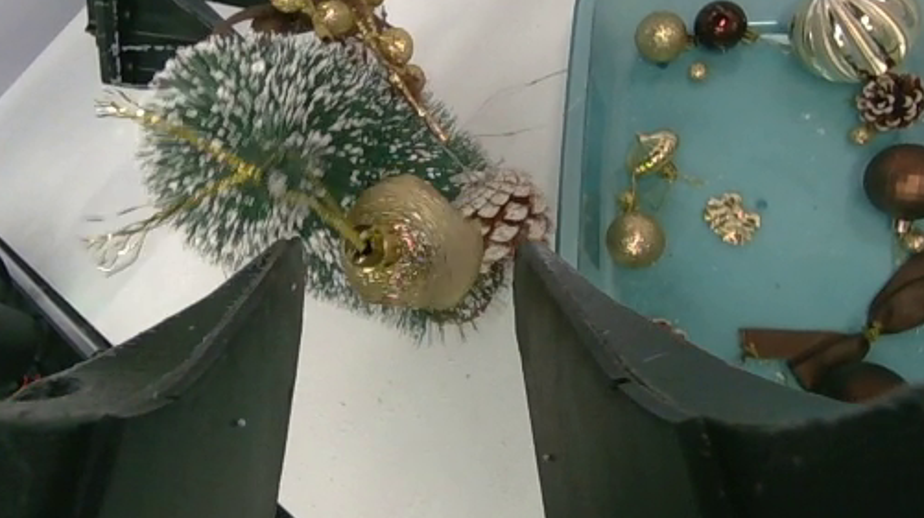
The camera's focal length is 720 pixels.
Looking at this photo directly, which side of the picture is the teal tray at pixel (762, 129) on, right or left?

right

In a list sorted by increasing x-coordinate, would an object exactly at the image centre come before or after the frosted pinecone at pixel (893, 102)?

before

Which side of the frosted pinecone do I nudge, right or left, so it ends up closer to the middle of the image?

right

